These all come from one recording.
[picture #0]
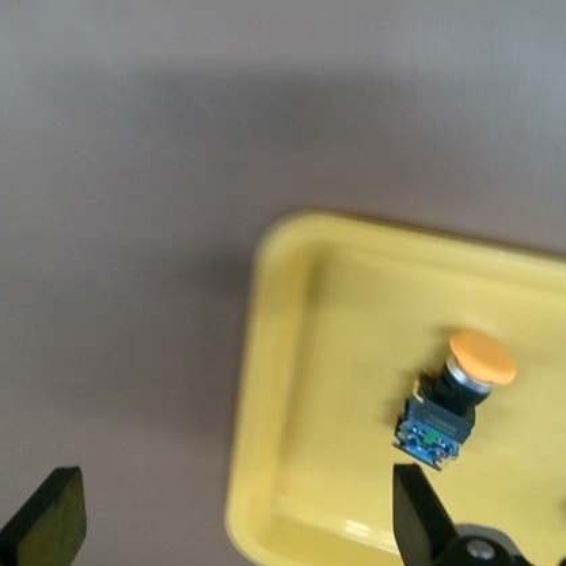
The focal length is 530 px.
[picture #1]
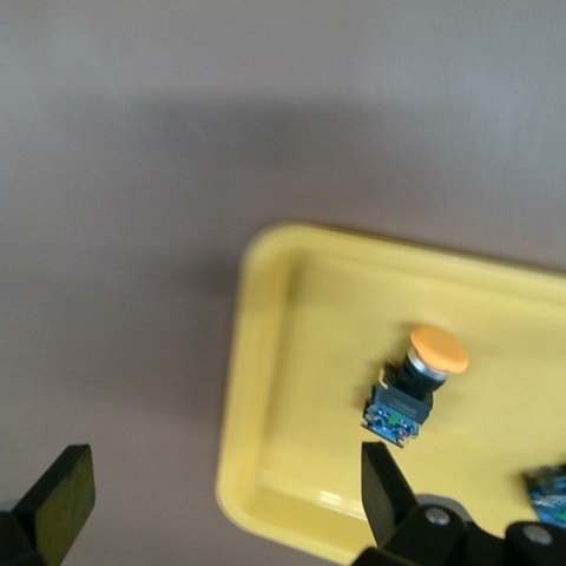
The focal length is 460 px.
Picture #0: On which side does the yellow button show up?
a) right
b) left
a
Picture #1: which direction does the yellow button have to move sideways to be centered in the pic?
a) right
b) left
b
